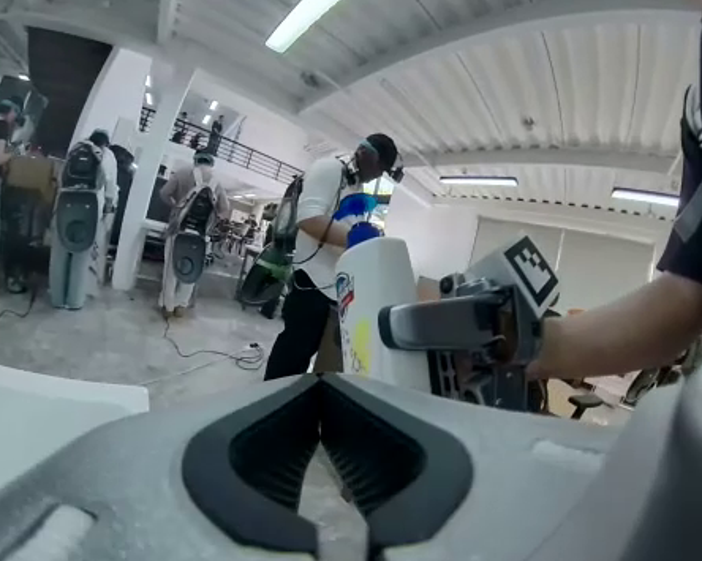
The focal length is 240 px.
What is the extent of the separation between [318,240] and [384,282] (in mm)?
815

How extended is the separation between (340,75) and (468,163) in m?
2.158

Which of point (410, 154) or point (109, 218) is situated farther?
point (410, 154)

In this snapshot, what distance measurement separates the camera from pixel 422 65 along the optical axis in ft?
5.645

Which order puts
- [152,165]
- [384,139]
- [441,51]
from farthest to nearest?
[152,165], [441,51], [384,139]

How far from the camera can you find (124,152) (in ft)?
5.891

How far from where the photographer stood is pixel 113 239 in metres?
1.844

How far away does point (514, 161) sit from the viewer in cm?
262.7

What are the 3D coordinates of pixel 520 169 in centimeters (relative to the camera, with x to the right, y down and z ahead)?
(263.8, -161.7, 304.5)

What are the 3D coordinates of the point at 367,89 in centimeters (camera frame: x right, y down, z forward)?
(24.1, -219.1, 225.2)

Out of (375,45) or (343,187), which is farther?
(375,45)

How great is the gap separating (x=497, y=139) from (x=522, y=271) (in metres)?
3.490

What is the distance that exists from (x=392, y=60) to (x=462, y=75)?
2.339 ft

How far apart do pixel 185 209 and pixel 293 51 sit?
195.6 centimetres

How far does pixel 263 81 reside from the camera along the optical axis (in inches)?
88.12

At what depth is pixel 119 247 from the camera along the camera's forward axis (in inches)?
69.56

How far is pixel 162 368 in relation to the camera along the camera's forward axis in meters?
1.247

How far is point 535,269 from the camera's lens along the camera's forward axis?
17.0 centimetres

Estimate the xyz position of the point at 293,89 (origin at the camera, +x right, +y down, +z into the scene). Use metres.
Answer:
(-0.692, -2.442, 2.422)

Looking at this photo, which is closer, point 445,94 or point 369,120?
point 445,94

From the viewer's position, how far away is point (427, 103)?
2.285 m

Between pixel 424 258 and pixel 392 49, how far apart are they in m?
4.420

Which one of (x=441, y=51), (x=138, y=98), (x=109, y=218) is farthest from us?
(x=138, y=98)
